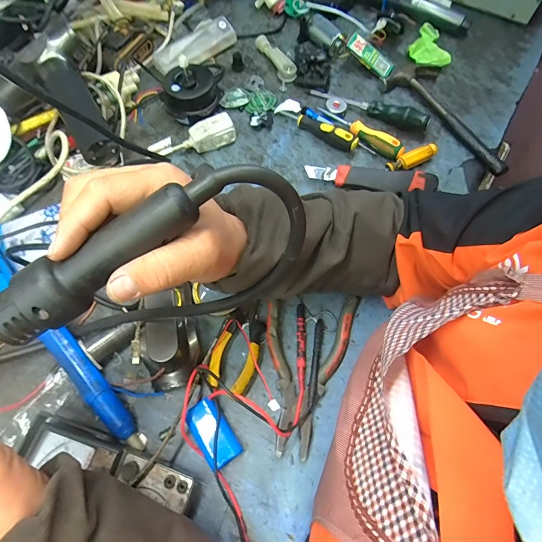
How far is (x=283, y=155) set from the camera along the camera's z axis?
1.796 ft

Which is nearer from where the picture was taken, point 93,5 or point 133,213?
point 133,213

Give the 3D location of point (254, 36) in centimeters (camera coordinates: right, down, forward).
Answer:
(-3.1, -45.4, 67.1)

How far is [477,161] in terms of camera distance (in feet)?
1.749

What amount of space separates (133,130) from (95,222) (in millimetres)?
440

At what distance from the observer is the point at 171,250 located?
8.45 inches

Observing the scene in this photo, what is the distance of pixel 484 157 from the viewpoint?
0.529 meters

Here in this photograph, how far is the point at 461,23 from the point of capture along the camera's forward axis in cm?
71.6

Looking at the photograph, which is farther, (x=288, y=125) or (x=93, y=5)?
(x=93, y=5)

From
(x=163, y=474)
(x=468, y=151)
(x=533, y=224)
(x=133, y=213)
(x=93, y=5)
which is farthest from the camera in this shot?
(x=93, y=5)

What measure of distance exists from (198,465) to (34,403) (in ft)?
0.648

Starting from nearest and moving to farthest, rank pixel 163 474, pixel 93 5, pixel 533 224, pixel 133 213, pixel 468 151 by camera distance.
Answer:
pixel 133 213 < pixel 533 224 < pixel 163 474 < pixel 468 151 < pixel 93 5

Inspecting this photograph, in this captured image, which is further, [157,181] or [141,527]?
[141,527]

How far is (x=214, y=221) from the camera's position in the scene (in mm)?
243

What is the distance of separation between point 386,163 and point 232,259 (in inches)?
14.70

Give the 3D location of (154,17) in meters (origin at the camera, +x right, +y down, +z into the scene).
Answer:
(-0.214, -0.467, 0.636)

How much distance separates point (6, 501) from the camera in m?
0.221

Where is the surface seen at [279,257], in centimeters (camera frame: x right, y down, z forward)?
(0.7, -1.1, 28.6)

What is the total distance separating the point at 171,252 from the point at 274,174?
8.1 cm

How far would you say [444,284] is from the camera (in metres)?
0.350

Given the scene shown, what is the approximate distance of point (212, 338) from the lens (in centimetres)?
43.8

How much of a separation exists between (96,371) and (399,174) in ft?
1.537

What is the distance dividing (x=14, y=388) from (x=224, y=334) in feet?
0.831
